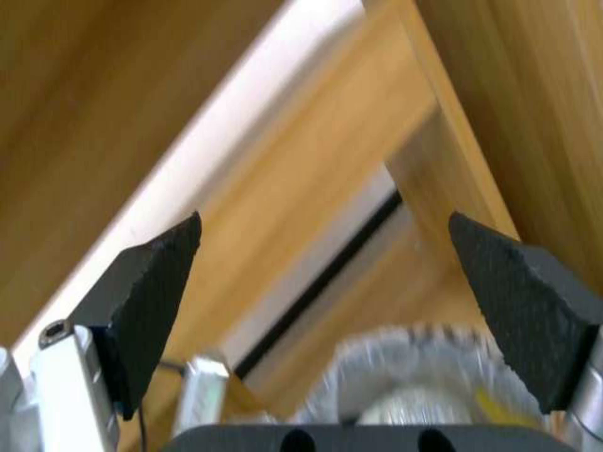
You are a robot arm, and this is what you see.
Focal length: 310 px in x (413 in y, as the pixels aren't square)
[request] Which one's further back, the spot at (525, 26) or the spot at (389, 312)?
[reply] The spot at (389, 312).
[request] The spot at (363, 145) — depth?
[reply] 11.7 inches.
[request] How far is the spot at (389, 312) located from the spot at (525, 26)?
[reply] 16.3 inches.
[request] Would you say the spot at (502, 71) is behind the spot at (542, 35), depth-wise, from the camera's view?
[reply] Yes.
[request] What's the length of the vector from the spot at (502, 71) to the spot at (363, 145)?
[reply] 8.3 inches.
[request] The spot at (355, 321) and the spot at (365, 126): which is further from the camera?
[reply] The spot at (355, 321).
